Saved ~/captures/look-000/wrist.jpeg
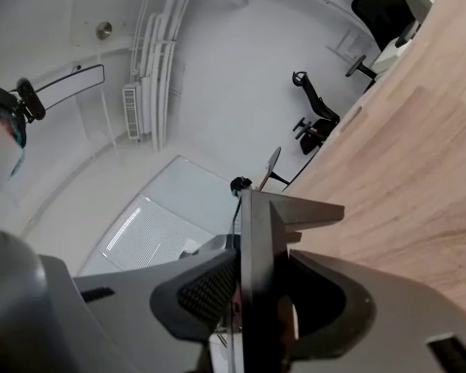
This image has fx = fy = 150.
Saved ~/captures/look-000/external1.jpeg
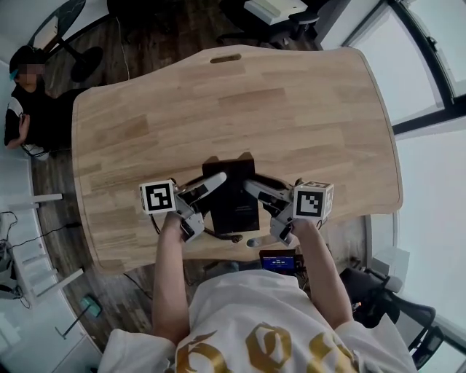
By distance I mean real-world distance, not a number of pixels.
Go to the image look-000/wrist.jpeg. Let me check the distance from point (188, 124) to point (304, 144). 2.19 m.
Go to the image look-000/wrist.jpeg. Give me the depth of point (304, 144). 1.77 m.
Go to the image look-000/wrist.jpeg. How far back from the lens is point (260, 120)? 2.17 m.
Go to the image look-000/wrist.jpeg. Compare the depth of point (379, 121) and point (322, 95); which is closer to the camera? Point (379, 121).
